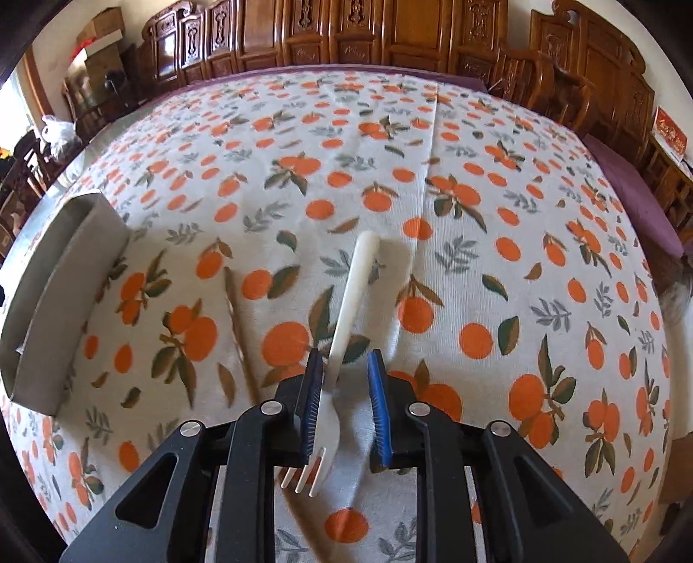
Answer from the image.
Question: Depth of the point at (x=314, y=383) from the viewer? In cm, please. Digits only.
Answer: 9.7

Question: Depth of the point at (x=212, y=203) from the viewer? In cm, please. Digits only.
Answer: 19.8

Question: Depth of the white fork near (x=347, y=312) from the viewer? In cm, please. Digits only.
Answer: 14.0

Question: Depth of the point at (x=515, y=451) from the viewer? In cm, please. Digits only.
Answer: 5.4

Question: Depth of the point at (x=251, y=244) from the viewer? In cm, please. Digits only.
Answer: 17.2

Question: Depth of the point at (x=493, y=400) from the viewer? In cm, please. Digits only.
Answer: 11.6

